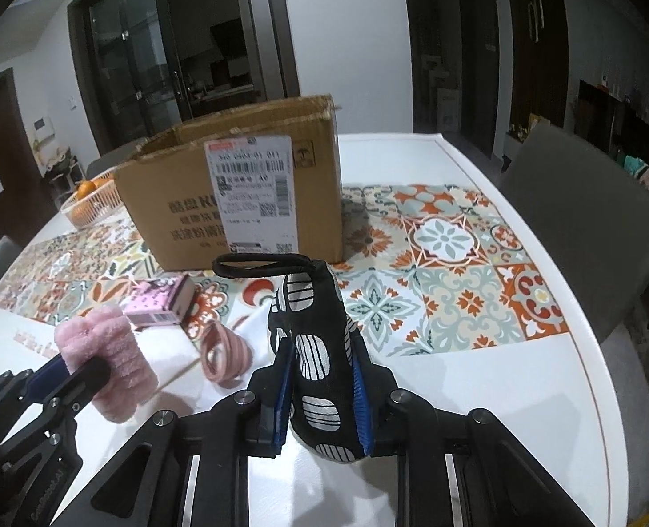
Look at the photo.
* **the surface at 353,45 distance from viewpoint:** 103 cm
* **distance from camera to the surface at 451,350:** 20 cm
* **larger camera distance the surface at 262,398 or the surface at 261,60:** The surface at 261,60
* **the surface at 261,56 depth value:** 123 cm
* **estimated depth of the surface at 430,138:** 58 cm
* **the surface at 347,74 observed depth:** 114 cm
